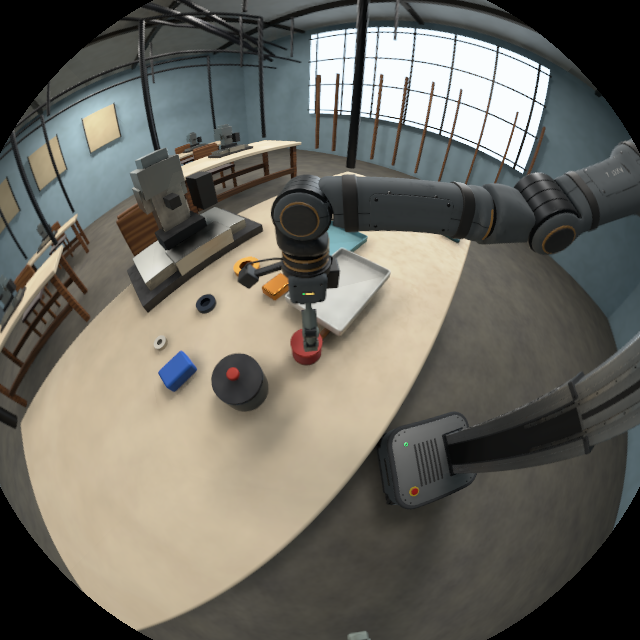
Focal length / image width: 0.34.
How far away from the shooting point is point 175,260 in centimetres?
57.6

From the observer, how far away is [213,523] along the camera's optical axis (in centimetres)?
26.4

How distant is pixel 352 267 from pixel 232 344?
1.332 ft

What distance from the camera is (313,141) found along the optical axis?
4664 millimetres

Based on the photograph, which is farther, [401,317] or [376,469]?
[376,469]

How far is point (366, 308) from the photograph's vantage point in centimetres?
59.3

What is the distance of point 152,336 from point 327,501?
62.7 centimetres

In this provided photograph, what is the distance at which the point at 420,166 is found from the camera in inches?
142.02

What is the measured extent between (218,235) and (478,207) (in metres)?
0.728

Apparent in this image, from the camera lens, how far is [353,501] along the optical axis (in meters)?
0.832

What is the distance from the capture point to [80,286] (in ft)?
4.967

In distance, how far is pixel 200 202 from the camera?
2.221ft

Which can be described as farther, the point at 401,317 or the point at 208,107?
the point at 208,107

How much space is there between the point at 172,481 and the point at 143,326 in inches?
18.43

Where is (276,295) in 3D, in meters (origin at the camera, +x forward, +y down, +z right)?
(0.584, -0.067, -0.119)

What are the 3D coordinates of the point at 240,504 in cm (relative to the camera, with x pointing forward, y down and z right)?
(30.0, 36.5, -15.7)

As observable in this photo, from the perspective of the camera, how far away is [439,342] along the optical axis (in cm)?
140.2

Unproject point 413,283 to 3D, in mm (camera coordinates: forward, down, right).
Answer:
(662, -120, 306)

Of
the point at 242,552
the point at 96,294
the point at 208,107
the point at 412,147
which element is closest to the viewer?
the point at 242,552

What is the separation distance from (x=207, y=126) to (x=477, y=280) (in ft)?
26.781

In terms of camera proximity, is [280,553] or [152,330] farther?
[280,553]

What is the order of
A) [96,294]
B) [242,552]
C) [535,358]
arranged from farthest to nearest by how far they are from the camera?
1. [96,294]
2. [535,358]
3. [242,552]

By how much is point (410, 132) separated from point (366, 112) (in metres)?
1.093
